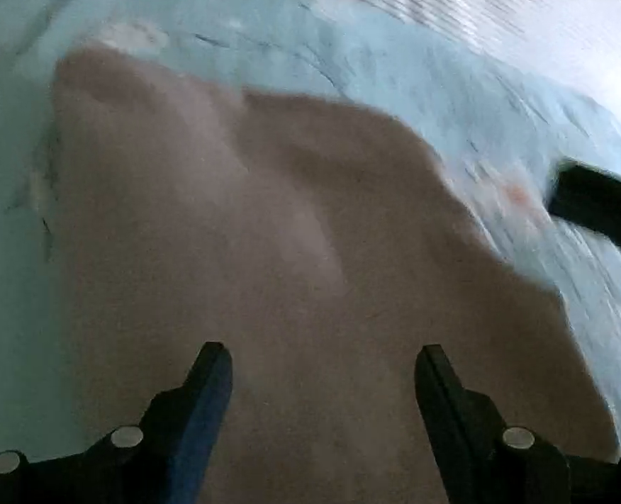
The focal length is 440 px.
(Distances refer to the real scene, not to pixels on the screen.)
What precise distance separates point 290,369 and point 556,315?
0.14 m

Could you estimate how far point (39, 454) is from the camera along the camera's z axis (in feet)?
0.46

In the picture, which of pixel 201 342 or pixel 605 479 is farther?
pixel 201 342

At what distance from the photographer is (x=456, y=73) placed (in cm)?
47.7

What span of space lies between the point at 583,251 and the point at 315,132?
27.9 centimetres

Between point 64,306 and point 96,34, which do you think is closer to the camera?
point 64,306

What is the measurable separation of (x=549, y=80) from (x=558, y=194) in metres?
0.57

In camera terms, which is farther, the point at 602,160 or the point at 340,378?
the point at 602,160

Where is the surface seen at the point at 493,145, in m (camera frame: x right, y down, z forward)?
(0.189, -0.110, 0.417)

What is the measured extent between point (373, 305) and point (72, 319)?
0.422ft

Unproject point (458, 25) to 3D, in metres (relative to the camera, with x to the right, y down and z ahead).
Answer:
(0.201, -0.311, 0.519)

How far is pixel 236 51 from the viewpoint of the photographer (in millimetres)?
349

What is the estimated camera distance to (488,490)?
0.221 feet

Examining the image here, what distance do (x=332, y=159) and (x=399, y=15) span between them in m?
0.36

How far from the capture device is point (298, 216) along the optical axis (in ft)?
0.71

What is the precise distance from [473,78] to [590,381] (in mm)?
418

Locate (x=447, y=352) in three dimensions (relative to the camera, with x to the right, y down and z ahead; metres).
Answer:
(0.062, 0.046, 0.191)

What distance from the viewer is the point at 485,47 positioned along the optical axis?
0.55m

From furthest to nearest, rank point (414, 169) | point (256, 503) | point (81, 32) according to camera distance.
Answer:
point (81, 32), point (414, 169), point (256, 503)

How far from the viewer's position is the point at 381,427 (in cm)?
15.9

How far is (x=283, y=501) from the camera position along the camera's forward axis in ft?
0.43

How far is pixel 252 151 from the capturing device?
9.51 inches

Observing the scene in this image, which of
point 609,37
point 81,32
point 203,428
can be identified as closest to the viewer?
point 203,428
